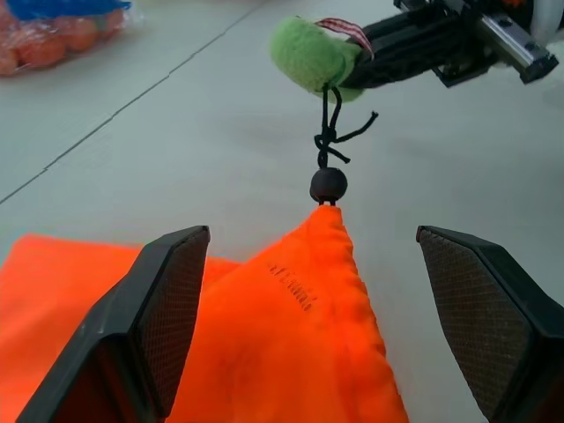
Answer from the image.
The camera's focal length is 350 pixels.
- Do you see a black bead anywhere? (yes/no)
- Yes.
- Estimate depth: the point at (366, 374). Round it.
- About 11 centimeters.
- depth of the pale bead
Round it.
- I'd need a view that shows the pale bead, and this one doesn't.
